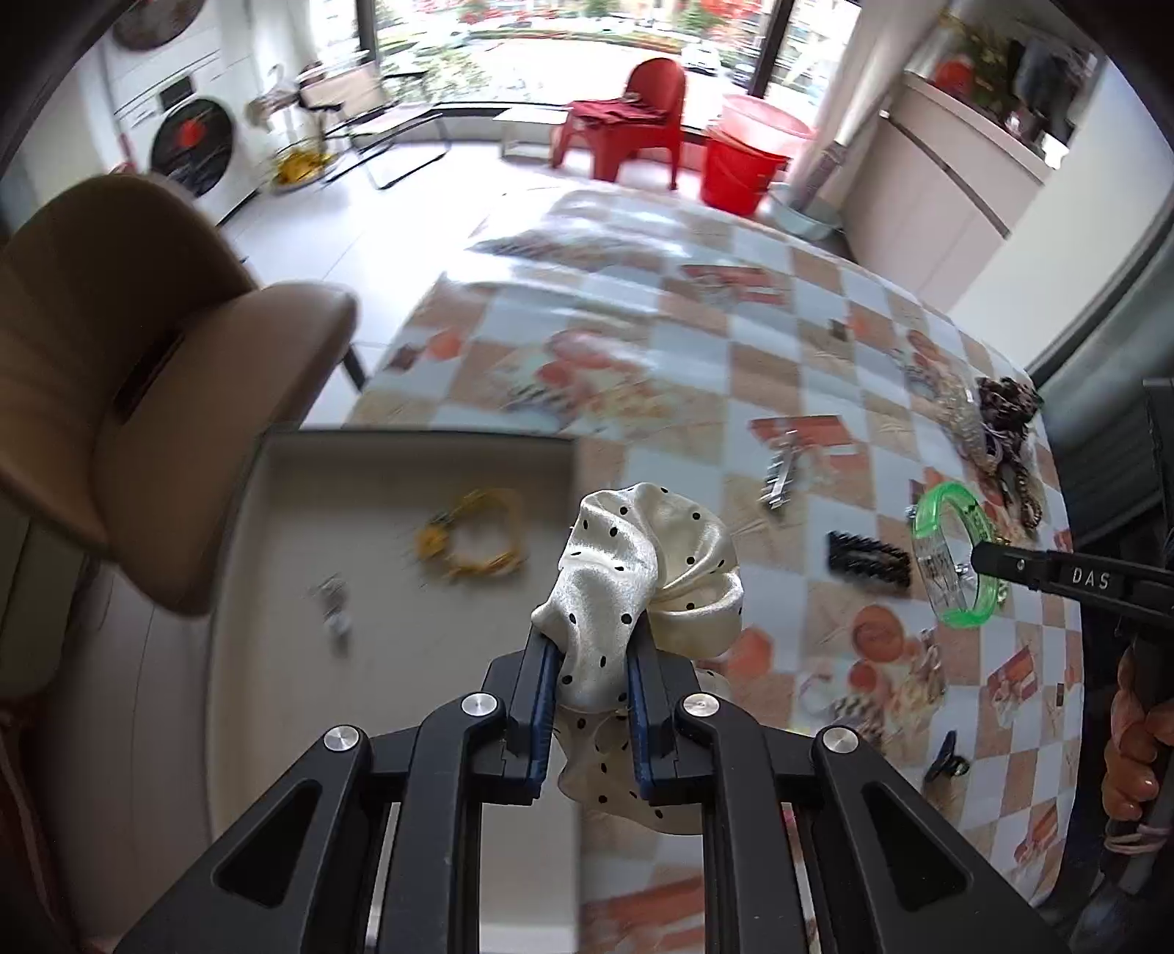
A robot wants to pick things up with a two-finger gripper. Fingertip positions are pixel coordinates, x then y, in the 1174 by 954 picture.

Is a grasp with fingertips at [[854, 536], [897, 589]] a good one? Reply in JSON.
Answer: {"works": false, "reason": "too_narrow"}

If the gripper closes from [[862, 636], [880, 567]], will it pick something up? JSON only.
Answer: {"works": false, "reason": "finger_hits_object"}

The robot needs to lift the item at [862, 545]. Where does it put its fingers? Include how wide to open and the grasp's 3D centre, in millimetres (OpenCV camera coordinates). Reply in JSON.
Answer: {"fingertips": [[868, 594], [872, 530]], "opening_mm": 50, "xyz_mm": [203, 43, 284]}

